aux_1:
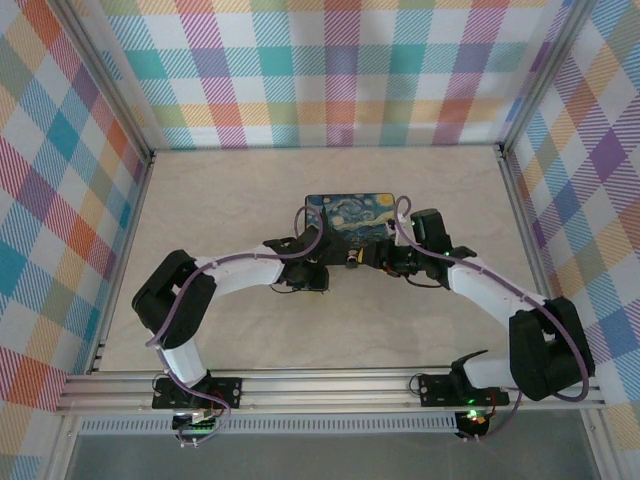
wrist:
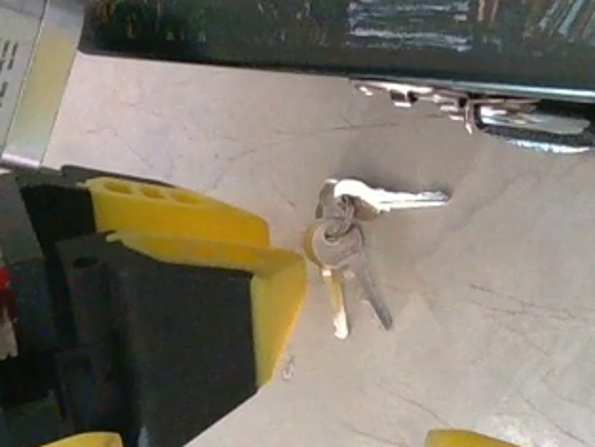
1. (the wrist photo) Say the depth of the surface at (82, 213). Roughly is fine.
9 inches
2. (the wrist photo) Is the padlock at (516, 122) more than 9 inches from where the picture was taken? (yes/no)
No
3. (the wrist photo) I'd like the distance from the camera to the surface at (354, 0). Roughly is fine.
5 inches
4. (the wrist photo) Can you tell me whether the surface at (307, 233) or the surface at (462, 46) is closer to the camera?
The surface at (462, 46)
